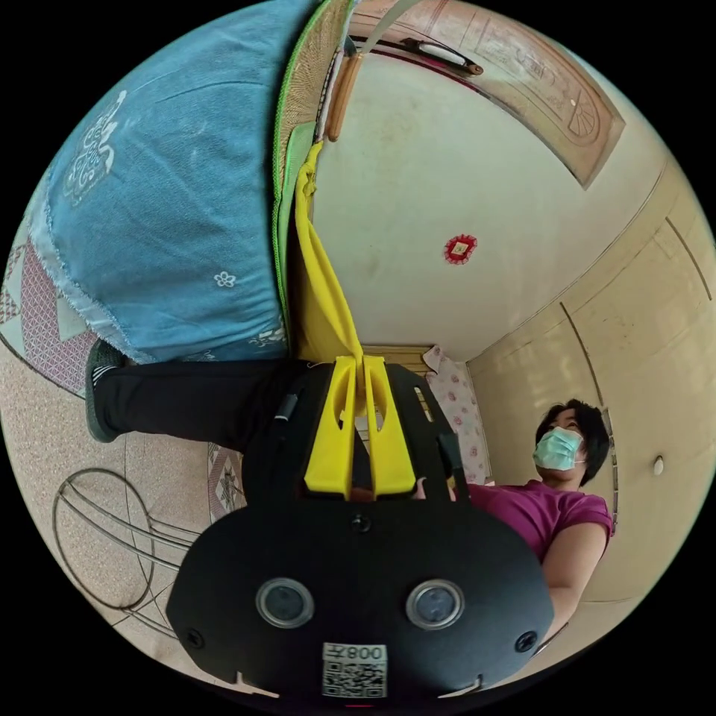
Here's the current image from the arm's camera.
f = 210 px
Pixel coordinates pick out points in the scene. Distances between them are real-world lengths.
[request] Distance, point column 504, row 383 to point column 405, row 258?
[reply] 2.62m
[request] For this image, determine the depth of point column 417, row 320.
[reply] 2.42m
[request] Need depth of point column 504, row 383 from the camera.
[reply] 2.90m
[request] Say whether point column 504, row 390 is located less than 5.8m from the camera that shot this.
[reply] Yes
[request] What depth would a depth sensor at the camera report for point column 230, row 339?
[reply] 0.34m
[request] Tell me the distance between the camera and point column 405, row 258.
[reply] 1.59m
